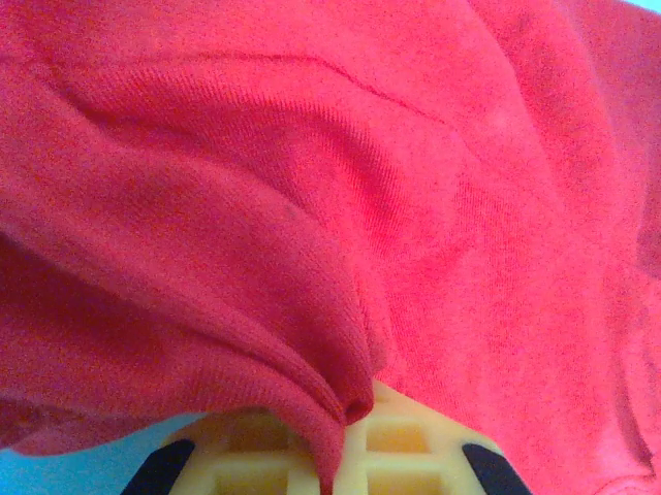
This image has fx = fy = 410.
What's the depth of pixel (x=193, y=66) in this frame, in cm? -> 7.3 cm
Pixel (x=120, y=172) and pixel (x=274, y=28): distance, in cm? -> 4.2 cm
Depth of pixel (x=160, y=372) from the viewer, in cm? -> 6.7 cm
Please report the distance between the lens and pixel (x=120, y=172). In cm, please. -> 6.9 cm
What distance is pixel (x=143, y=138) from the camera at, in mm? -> 74 mm
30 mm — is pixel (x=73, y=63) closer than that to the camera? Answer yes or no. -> No
